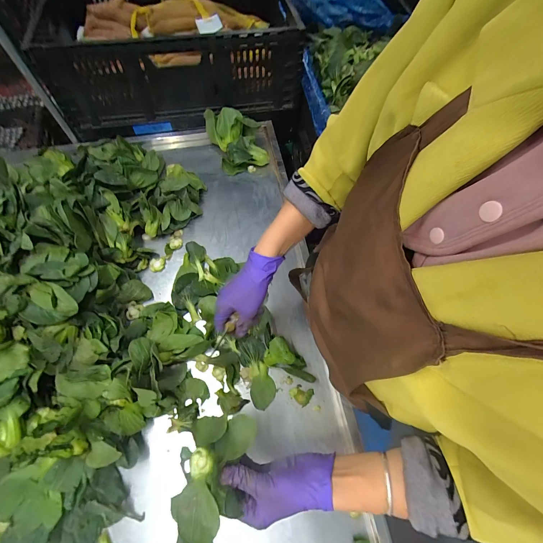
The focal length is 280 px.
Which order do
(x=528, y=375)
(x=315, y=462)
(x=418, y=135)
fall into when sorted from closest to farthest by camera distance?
(x=528, y=375) → (x=418, y=135) → (x=315, y=462)

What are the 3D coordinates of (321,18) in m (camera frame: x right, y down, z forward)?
(0.164, -0.834, 0.916)

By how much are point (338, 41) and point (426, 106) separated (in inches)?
32.22

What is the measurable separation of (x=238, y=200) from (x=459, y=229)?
0.58m

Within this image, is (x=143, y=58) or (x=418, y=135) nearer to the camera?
(x=418, y=135)

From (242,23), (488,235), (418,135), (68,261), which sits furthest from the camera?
(242,23)

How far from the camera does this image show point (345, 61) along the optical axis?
2.532ft

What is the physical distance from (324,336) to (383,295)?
5.80 inches

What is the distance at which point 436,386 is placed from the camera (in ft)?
0.65

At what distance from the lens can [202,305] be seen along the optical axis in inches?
21.61

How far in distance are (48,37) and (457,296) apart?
1.01 metres

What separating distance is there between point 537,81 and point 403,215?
93mm

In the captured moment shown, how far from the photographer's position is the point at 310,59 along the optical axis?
30.93 inches

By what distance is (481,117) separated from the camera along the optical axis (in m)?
0.17

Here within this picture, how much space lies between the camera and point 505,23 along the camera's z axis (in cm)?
15.9

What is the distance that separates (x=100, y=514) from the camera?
0.42 metres

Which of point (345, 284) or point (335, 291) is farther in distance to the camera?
point (335, 291)

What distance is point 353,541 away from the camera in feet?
1.38

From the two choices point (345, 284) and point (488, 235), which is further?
point (345, 284)

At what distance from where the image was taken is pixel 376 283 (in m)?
0.23

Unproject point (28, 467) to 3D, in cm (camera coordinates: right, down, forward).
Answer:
(-34.4, 27.8, 39.4)

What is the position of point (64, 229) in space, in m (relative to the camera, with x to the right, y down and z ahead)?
(-0.362, -0.073, 0.488)
